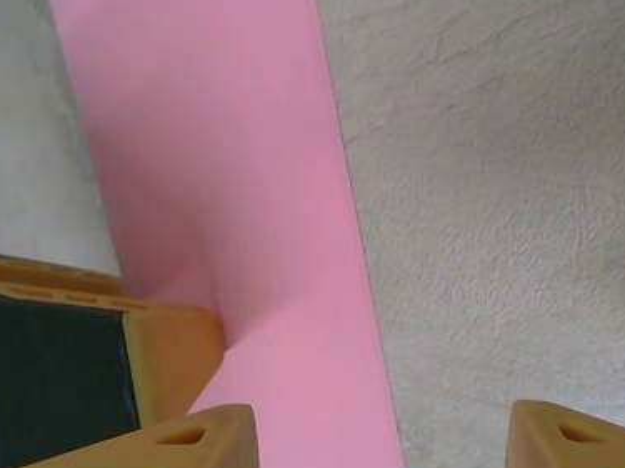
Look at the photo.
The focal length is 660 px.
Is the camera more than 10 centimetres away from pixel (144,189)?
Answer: yes
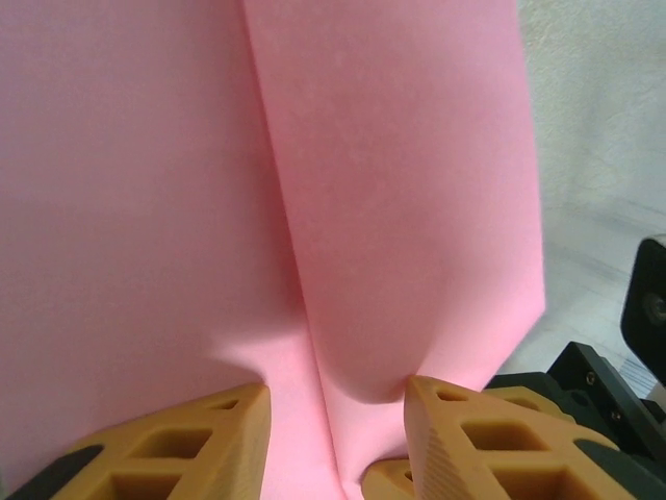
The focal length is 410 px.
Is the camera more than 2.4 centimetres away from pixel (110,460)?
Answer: yes
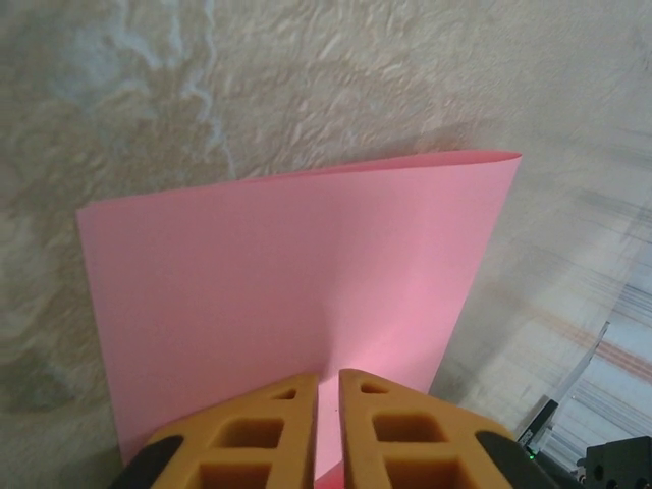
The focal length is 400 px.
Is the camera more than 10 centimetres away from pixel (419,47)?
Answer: no
